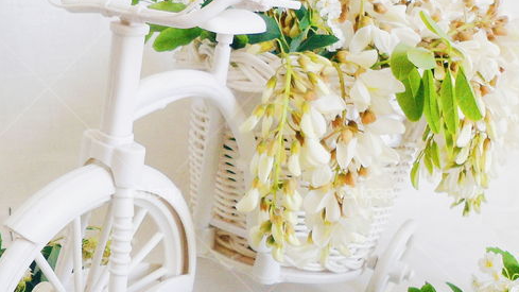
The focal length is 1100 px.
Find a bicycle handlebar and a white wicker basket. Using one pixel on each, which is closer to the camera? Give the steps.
Bicycle handlebar: pixel (158, 16), depth ≈ 43.1 cm
White wicker basket: pixel (235, 170), depth ≈ 55.4 cm
Comparison: 43.1 < 55.4
Answer: bicycle handlebar
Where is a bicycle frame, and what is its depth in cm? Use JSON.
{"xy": [131, 152], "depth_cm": 45.9}
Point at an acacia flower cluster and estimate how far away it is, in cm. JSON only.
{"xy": [343, 80], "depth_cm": 47.8}
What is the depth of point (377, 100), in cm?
47.5
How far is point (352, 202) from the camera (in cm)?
48.2
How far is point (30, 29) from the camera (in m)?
0.66
